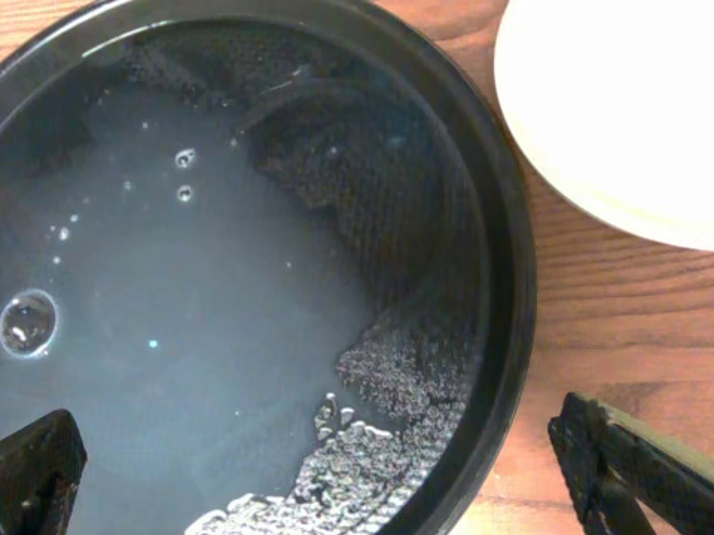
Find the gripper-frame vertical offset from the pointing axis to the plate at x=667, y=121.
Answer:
Up: 3.8 centimetres.
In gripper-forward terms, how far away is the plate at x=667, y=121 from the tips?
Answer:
~17.4 centimetres.
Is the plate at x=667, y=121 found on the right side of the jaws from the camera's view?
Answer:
Yes.
